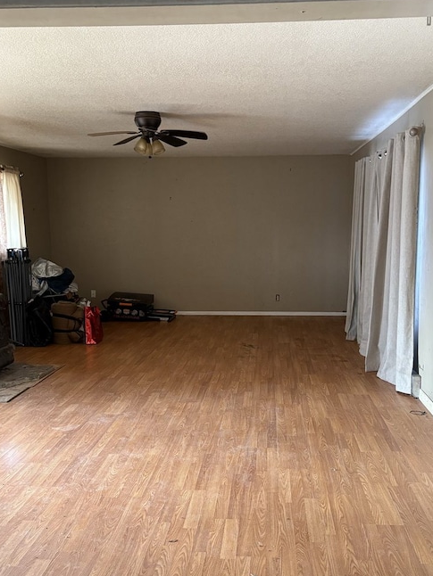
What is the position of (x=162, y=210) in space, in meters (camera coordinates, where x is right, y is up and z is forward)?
(-0.85, 1.21, 8.30)

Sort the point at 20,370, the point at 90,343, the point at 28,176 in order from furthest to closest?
1. the point at 28,176
2. the point at 90,343
3. the point at 20,370

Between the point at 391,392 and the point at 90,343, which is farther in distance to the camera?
the point at 90,343

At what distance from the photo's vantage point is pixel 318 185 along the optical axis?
26.0 ft

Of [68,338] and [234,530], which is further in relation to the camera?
[68,338]

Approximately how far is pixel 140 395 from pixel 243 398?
890 mm

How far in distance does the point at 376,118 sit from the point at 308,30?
2.64 metres

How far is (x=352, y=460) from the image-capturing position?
10.3 ft

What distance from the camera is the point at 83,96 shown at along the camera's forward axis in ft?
14.3

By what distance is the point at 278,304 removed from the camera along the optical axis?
820 cm

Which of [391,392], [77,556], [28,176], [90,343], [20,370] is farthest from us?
[28,176]

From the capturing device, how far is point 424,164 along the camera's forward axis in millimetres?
4186

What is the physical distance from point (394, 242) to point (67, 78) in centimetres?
298

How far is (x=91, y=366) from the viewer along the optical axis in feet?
17.9

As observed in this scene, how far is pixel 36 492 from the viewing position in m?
2.85

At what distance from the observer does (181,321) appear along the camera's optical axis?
313 inches

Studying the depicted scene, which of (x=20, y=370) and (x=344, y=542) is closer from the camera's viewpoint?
(x=344, y=542)

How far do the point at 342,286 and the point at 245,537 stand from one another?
6059 millimetres

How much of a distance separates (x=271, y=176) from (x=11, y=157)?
370 centimetres

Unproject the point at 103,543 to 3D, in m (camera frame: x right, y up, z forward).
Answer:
(-0.51, -1.16, 2.36)

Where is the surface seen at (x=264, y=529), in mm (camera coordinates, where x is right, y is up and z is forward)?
(230, -1149, 2437)

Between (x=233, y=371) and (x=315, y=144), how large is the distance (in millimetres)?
3350

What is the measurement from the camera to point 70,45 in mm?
3096
